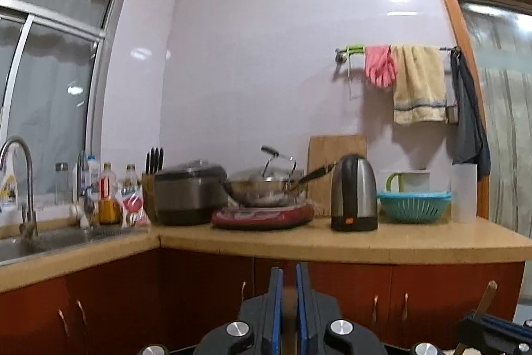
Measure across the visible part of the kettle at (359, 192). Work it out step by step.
Physical size: about 13.8 cm
Opposite edges: (331, 192), (376, 192)
Size in the image = 376 - 331 = 45 px
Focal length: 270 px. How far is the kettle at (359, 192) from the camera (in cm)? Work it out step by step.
Distance = focal length * physical size / size in the image = 270 * 13.8 / 45 = 82.8 cm
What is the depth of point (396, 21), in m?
1.021
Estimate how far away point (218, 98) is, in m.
1.364
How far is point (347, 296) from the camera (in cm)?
63.8
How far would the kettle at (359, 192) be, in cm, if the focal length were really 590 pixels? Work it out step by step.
Distance = focal length * physical size / size in the image = 590 * 13.8 / 45 = 180.9 cm
